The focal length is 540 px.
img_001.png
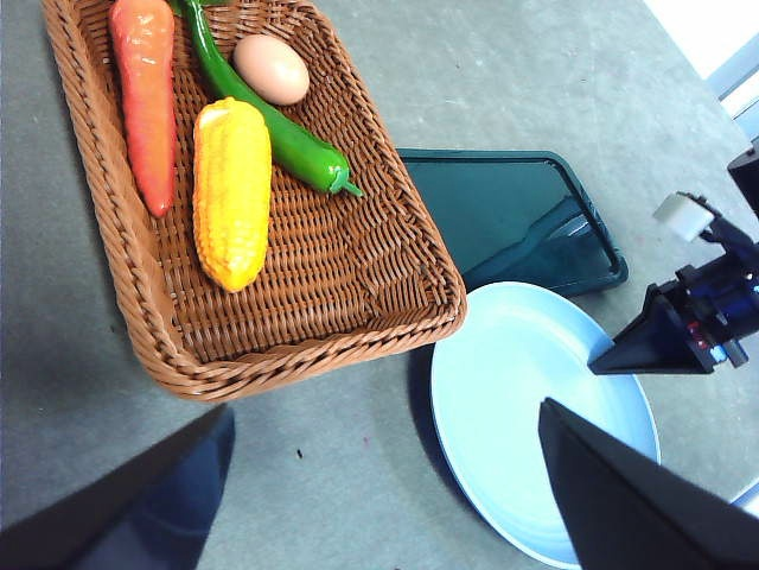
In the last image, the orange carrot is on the left.
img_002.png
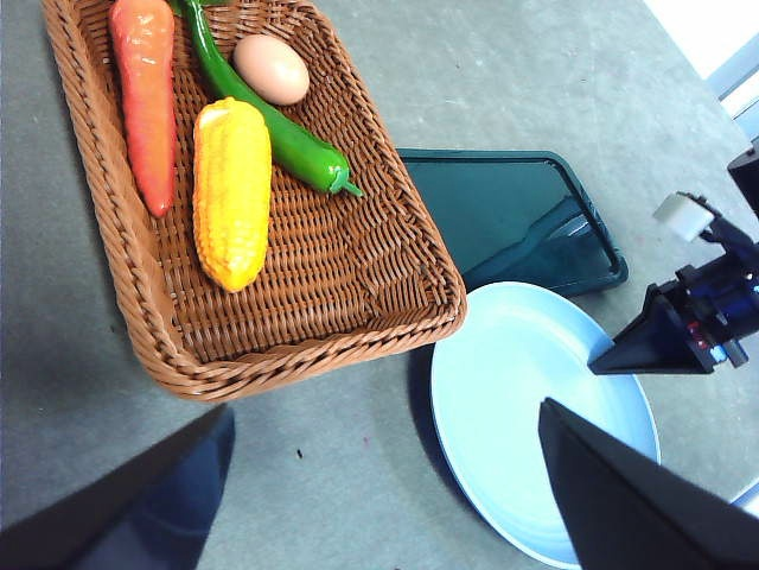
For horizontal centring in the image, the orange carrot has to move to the right.
